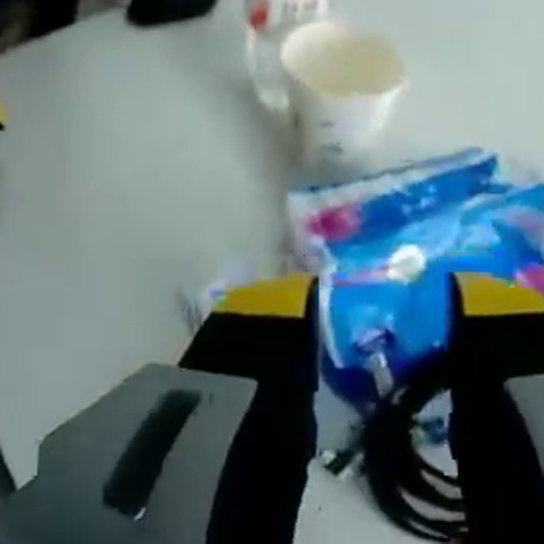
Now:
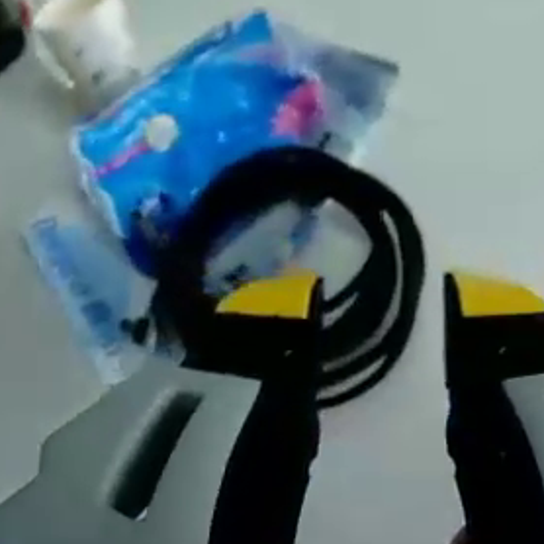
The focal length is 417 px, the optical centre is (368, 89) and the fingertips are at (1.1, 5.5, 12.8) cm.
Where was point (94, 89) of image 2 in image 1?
[318, 152]
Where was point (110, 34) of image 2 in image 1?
[369, 120]
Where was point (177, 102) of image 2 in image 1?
[435, 242]
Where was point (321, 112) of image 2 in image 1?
out of view
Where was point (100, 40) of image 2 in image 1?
[354, 119]
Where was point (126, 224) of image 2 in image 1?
[345, 351]
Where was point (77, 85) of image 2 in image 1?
[295, 129]
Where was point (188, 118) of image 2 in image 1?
[437, 257]
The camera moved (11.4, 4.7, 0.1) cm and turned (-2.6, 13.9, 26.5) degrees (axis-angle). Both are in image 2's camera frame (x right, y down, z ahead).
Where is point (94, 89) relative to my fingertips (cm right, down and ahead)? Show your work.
In image 1: (318, 152)
Lens distortion: too large to triangulate
Estimated depth: about 23.1 cm
Right of the camera: about -18.0 cm
Down from the camera: about 0.0 cm
From the fingertips = (right, down, depth) - fingertips = (-18.0, 0.0, 23.1) - (1.1, 5.5, 12.8) = (-19.1, -5.5, 10.3) cm
Between the fingers? no
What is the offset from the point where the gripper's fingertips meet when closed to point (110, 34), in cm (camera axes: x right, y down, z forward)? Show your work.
In image 1: (369, 120)
Lens distortion: too large to triangulate
Estimated depth: about 21.9 cm
Right of the camera: about -15.8 cm
Down from the camera: about -3.4 cm
From the fingertips = (right, down, depth) - fingertips = (-15.8, -3.4, 21.9) - (1.1, 5.5, 12.8) = (-16.9, -8.9, 9.1) cm
Between the fingers? no
